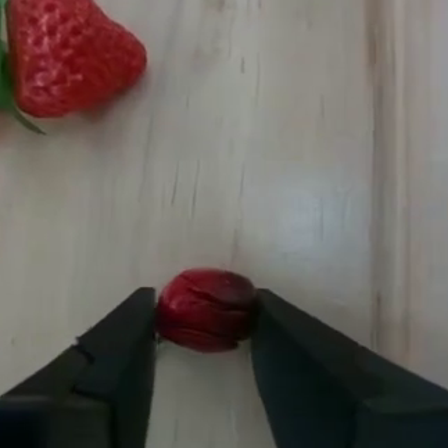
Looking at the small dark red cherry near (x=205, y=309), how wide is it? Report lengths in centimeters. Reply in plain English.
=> The estimated width of the small dark red cherry near (x=205, y=309) is 2.1 cm.
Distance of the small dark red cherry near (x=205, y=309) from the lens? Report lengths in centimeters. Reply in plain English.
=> From the lens, the small dark red cherry near (x=205, y=309) is about 9.5 cm away.
